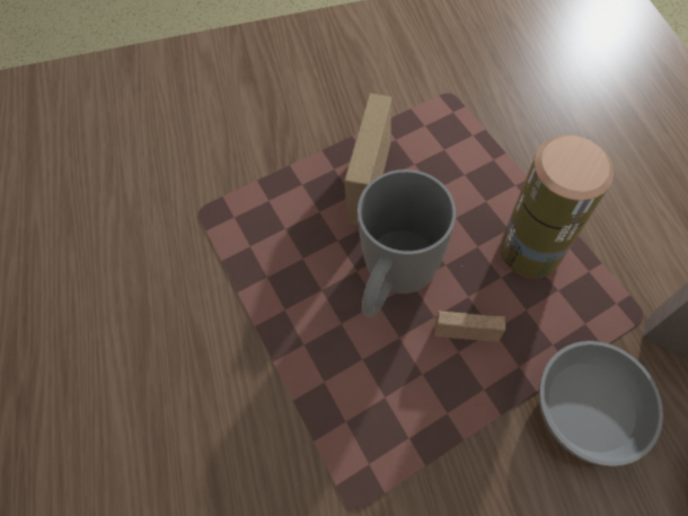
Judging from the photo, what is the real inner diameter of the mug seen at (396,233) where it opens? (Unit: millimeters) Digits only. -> 68
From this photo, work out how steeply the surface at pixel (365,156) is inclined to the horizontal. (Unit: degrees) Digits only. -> 0
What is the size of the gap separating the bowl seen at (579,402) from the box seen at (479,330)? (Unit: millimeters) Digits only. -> 38
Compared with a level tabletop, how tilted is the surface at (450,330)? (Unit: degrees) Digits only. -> 89
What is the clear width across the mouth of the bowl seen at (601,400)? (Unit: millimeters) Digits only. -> 81
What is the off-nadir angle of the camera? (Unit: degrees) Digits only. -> 26
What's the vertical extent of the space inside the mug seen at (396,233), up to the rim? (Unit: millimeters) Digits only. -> 83
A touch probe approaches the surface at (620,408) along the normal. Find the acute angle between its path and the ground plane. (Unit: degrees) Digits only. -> 90
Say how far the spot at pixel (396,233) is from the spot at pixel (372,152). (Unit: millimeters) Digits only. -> 80
